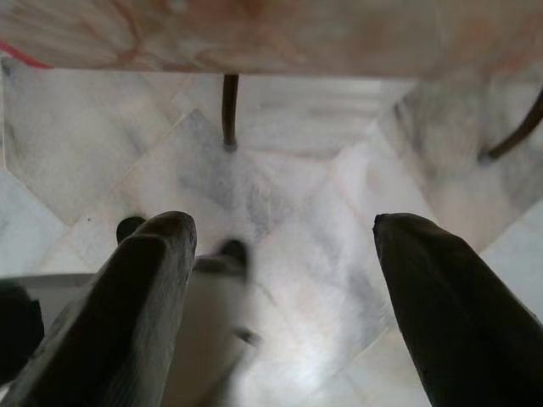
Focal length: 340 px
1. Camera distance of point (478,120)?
roughly 64.1 centimeters
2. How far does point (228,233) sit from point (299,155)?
roughly 19.6 centimeters
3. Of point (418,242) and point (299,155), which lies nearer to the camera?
point (418,242)
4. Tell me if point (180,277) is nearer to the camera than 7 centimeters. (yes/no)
no
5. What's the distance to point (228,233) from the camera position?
roughly 63.4 centimeters
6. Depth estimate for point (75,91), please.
roughly 63.0 centimeters
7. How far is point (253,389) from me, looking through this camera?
roughly 63.9 centimeters
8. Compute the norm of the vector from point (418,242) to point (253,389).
roughly 66.6 centimeters
